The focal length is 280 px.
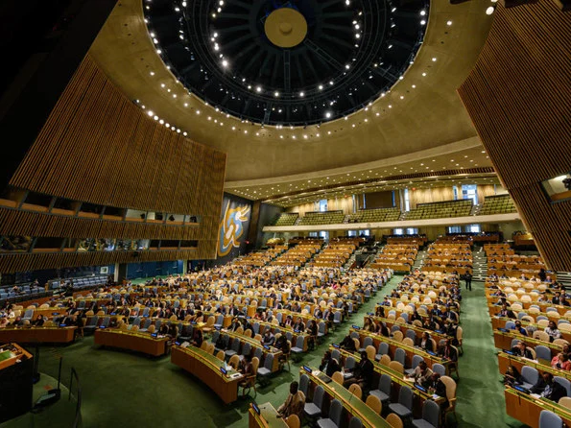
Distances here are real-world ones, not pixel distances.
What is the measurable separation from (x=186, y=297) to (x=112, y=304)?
10.7ft

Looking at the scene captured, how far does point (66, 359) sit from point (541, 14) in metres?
16.1

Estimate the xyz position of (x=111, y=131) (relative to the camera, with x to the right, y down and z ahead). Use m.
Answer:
(-8.18, -3.87, 13.24)

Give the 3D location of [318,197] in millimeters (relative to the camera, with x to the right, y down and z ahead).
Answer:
(3970, -2053, 34423)

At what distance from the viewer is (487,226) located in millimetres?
26138

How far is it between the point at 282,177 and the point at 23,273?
19.8 metres

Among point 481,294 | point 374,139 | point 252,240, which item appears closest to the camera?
point 481,294

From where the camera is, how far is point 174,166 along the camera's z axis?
17125 millimetres

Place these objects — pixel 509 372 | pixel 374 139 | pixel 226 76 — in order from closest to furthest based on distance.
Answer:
pixel 509 372
pixel 226 76
pixel 374 139

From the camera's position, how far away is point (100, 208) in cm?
1358

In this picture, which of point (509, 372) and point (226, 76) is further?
point (226, 76)

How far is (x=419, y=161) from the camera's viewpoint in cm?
2006

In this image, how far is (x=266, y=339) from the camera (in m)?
8.06

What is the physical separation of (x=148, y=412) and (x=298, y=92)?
58.1ft

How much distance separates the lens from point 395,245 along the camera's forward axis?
25.4 m

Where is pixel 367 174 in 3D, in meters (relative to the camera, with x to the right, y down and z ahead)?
(6.90, -3.38, 24.02)

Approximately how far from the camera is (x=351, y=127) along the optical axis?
19.3 metres

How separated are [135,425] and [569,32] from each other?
1285 centimetres

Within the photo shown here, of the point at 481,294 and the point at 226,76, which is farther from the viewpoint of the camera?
the point at 226,76

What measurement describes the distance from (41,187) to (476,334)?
53.6 feet

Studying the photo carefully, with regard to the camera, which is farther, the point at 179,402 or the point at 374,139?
the point at 374,139

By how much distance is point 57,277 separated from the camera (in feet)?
65.0

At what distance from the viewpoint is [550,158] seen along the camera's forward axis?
27.4 feet
